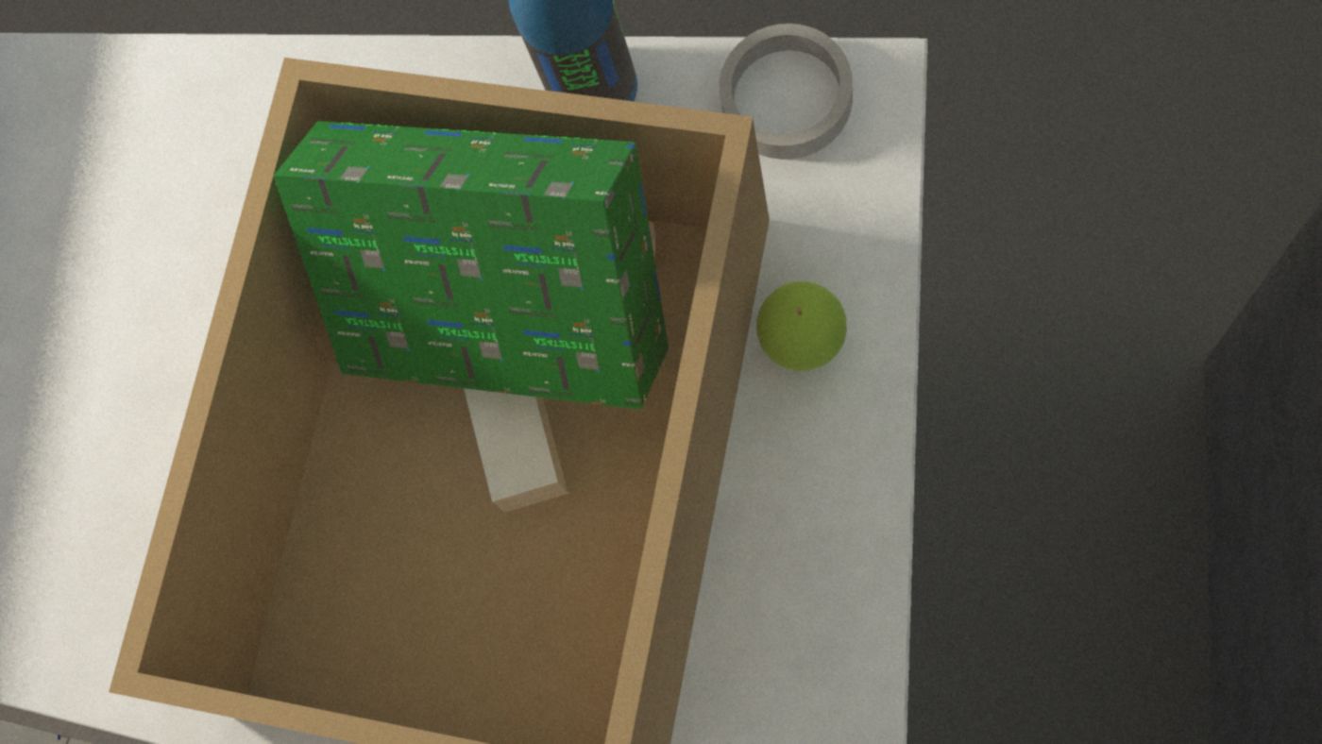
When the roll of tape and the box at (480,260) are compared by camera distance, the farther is the roll of tape.
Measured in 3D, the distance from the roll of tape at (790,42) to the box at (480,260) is 32 cm.
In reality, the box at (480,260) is 22 cm wide.
